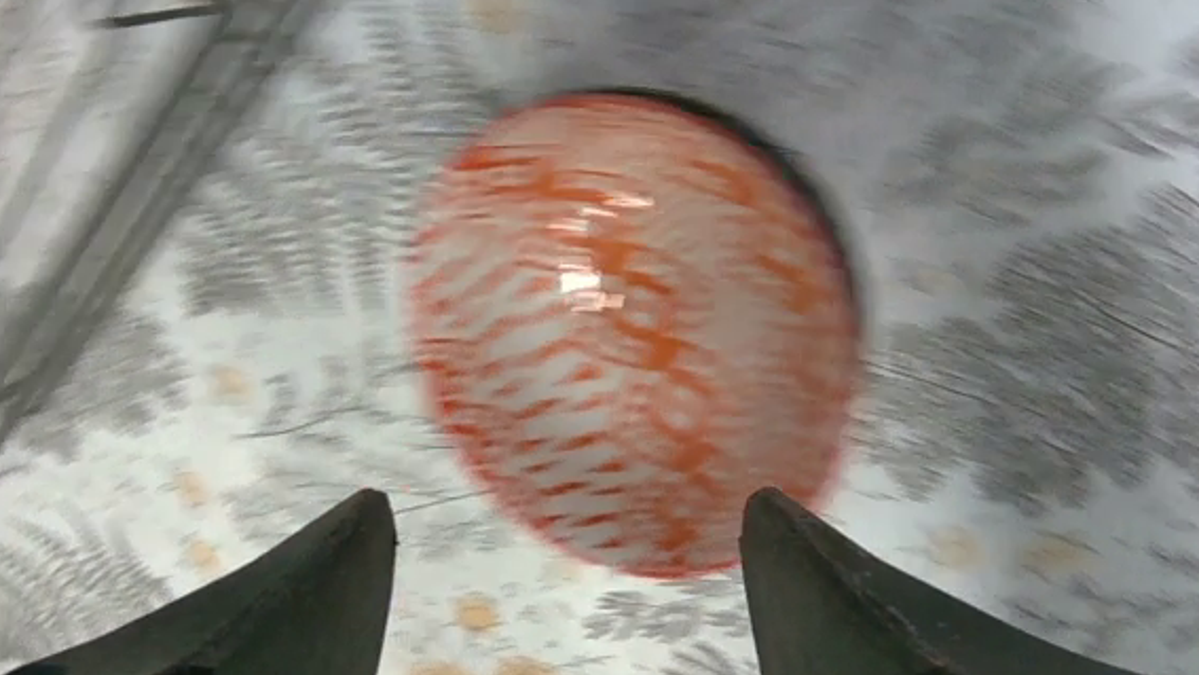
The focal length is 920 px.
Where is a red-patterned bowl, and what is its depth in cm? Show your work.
Pixel: (639, 324)
Opposite edges: (635, 96), (635, 572)
Size in pixels = 572 − 96 = 476 px
Real size ≈ 12.1 cm
Depth = focal length × real size ÷ size in pixels = 920 × 12.1 ÷ 476 = 23.4 cm
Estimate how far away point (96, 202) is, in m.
0.339
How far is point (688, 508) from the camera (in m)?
0.235
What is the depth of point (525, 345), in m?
0.235
